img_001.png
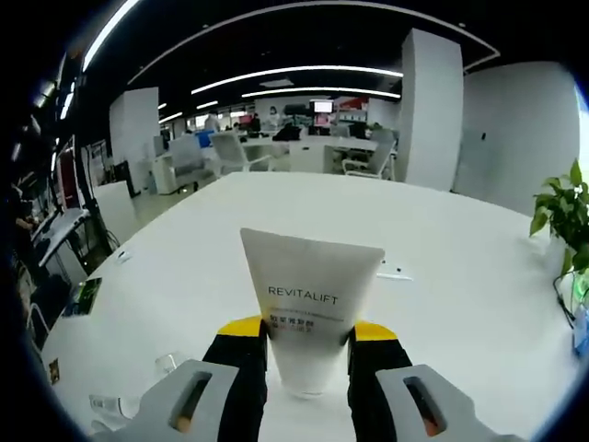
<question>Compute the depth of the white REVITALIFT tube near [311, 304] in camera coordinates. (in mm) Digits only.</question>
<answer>79</answer>
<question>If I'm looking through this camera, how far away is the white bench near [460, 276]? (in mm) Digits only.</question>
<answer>291</answer>
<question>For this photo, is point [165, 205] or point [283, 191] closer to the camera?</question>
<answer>point [283, 191]</answer>
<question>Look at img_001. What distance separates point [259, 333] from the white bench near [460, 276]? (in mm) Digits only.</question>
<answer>392</answer>
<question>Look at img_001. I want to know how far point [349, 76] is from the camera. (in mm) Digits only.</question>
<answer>4008</answer>
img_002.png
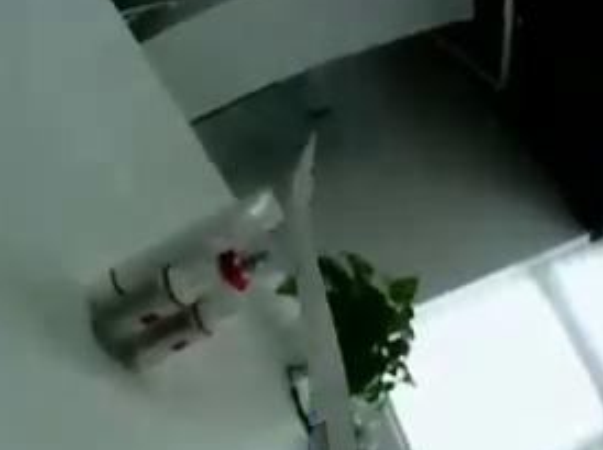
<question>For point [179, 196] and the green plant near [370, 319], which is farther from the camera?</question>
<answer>green plant near [370, 319]</answer>
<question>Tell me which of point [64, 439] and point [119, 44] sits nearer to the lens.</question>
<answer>point [64, 439]</answer>
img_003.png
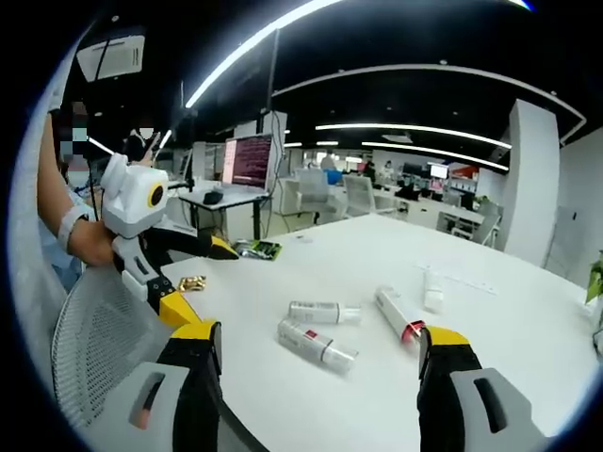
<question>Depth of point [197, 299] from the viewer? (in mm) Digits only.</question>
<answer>322</answer>
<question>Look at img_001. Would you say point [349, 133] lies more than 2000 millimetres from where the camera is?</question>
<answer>yes</answer>
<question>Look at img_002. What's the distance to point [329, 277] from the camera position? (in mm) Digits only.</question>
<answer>1164</answer>
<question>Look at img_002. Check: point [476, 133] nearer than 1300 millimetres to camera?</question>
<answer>no</answer>
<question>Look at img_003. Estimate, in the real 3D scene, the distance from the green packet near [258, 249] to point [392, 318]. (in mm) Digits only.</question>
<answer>413</answer>
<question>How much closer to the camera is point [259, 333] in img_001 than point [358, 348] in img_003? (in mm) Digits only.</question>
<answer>178</answer>
